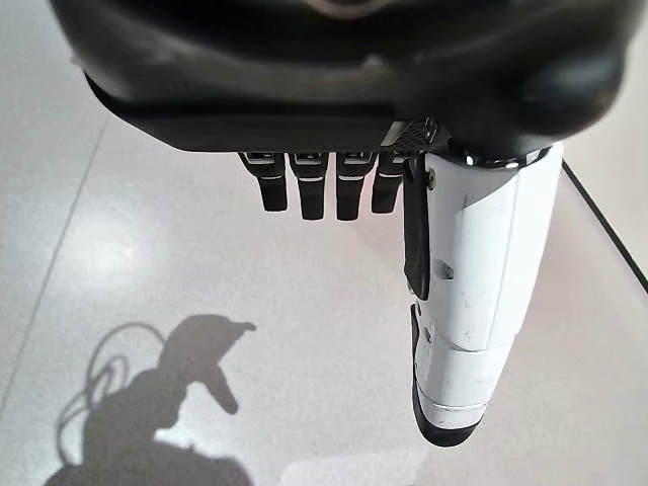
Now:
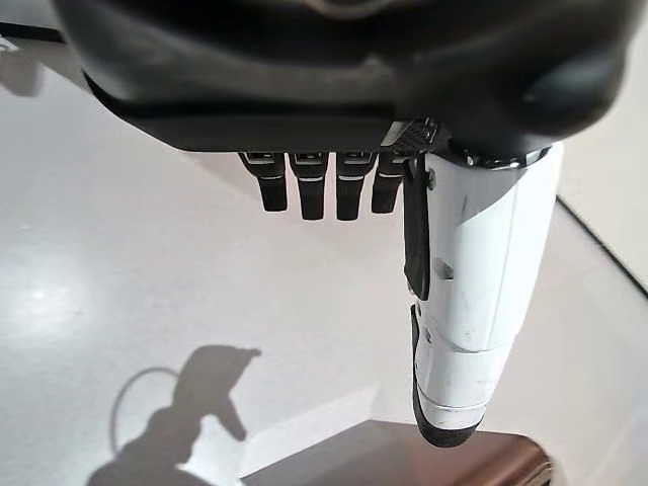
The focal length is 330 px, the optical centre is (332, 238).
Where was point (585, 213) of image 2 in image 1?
out of view
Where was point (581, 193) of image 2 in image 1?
out of view
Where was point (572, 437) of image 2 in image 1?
out of view
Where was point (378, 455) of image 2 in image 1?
out of view
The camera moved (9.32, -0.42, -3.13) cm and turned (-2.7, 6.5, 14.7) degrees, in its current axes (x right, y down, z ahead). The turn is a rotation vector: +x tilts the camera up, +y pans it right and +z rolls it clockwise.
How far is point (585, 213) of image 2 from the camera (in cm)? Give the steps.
Match in image 1: out of view, so can't triangulate
Depth: about 123.6 cm
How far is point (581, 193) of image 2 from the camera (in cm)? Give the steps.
Match in image 1: out of view, so can't triangulate
Depth: about 121.4 cm
